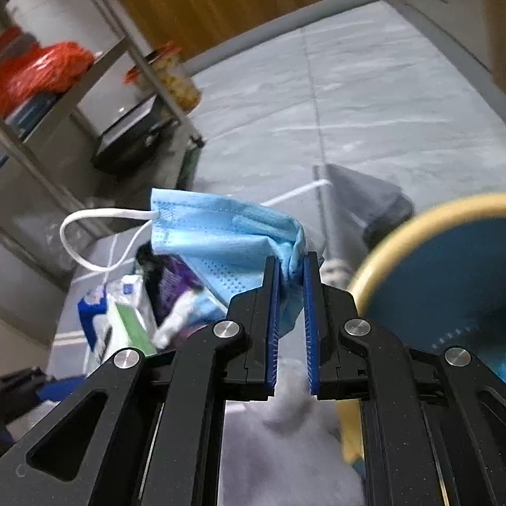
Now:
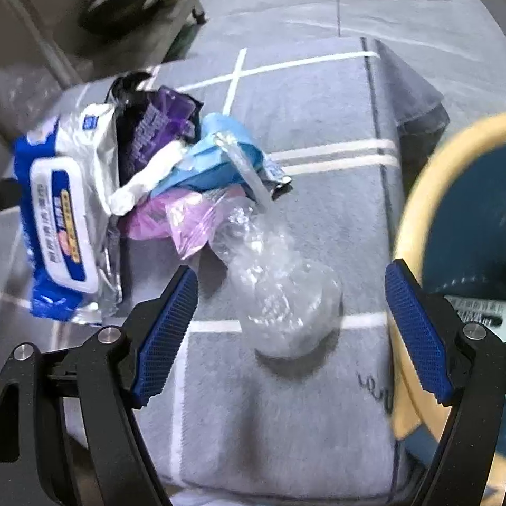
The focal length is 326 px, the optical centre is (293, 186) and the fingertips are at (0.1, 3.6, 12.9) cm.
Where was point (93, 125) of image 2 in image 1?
[131, 291]
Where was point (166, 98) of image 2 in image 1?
[175, 264]
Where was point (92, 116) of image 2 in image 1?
[128, 284]
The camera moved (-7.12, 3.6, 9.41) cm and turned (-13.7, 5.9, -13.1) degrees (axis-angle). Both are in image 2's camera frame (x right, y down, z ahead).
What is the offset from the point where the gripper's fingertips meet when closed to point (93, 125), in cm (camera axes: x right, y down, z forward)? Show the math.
Match in image 1: (131, 291)
Lens distortion: too large to triangulate
Depth ≈ 18.7 cm
Right of the camera ≈ -13.5 cm
Down from the camera ≈ -4.1 cm
Offset = (right, down, depth) − fingertips = (-13.5, -4.1, 18.7) − (0.1, 3.6, 12.9) = (-13.6, -7.7, 5.8) cm
Is that point where the fingertips would close? no
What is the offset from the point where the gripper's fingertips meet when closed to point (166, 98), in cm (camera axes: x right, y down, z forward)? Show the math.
Match in image 1: (175, 264)
Lens distortion: too large to triangulate
Depth ≈ 22.3 cm
Right of the camera ≈ -9.5 cm
Down from the camera ≈ -6.5 cm
Offset = (right, down, depth) − fingertips = (-9.5, -6.5, 22.3) − (0.1, 3.6, 12.9) = (-9.6, -10.1, 9.4) cm
Is that point where the fingertips would close? no
